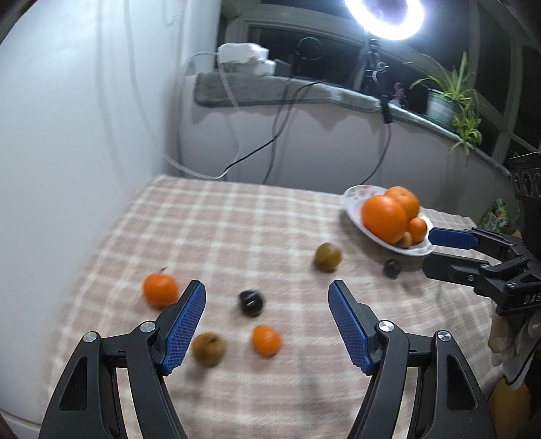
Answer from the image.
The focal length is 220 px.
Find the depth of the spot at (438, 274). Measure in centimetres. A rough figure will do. Maybe 11 centimetres.
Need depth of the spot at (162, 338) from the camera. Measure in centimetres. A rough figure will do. 7 centimetres or so.
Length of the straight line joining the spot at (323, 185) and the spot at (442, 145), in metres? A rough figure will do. They're about 0.40 metres apart.
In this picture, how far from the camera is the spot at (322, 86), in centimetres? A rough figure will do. I'd say 40 centimetres.
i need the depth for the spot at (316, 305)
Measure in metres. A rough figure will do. The camera is 0.21 metres from the spot at (316, 305).
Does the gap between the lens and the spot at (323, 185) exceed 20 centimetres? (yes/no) Yes.
